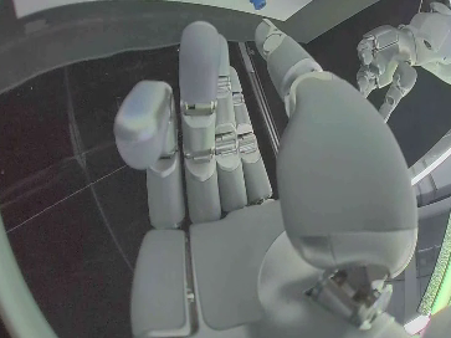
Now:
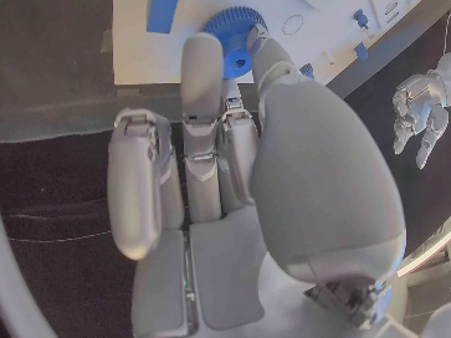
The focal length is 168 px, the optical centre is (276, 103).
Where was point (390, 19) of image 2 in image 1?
out of view
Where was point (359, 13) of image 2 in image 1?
out of view
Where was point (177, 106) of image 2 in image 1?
[94, 35]
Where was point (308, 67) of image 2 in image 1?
out of view
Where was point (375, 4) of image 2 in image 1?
out of view
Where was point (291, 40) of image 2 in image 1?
out of view
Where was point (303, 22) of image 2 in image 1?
out of view
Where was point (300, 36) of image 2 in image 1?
out of view
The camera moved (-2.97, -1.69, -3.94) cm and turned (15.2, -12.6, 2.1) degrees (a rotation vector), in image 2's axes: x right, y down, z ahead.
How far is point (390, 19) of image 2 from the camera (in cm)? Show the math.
Match in image 1: out of view, so can't triangulate
Depth by eye: about 23.4 cm
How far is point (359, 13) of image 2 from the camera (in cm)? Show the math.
Match in image 1: out of view, so can't triangulate
Depth by eye: about 18.9 cm
